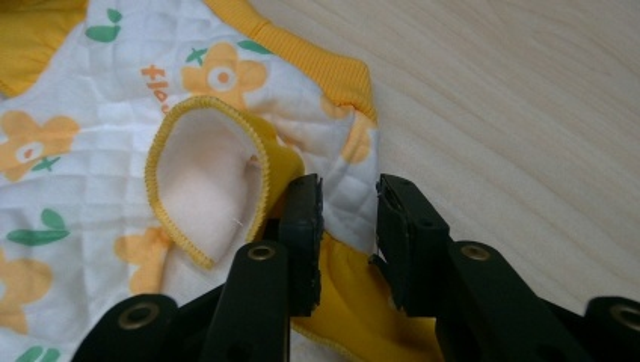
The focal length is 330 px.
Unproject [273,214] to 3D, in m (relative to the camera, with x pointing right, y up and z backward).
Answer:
(-0.012, -0.009, -0.085)

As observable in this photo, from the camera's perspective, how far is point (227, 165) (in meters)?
0.089

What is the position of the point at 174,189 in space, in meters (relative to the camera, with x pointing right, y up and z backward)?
(-0.046, -0.003, -0.103)

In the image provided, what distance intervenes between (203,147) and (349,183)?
0.135ft

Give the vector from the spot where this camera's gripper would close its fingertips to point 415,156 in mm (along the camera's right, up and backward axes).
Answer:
(30, 16, -20)

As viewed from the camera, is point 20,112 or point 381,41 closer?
point 20,112

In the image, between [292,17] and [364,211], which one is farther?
[292,17]

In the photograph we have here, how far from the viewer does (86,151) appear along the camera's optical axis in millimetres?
113

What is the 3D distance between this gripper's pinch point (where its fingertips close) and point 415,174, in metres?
0.035

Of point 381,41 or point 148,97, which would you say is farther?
point 381,41

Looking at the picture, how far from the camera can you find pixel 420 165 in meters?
0.131

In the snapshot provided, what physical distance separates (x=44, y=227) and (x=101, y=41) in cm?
6.7

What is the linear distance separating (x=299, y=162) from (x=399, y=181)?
2.9cm

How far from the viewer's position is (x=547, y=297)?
118 millimetres

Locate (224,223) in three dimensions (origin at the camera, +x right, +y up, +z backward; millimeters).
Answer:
(-30, -14, -104)

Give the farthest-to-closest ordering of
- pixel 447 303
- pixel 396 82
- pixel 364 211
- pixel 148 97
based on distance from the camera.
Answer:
pixel 396 82, pixel 148 97, pixel 364 211, pixel 447 303

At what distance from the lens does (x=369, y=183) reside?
0.095 m

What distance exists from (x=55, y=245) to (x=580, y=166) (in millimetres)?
190

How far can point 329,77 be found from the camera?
11.5 cm

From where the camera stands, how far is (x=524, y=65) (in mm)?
146

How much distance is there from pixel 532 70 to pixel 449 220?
8.2cm

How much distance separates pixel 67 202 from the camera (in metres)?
0.101

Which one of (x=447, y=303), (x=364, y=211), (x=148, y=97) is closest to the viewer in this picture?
(x=447, y=303)

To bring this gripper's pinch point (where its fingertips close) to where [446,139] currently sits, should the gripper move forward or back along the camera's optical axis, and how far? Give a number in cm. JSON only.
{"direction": "forward", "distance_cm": 2.2}

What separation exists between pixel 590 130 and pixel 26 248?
20.8cm

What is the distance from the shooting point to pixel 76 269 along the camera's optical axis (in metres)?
0.098

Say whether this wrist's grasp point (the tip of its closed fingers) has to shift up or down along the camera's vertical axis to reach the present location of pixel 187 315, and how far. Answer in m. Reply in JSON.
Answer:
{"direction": "down", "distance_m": 0.018}
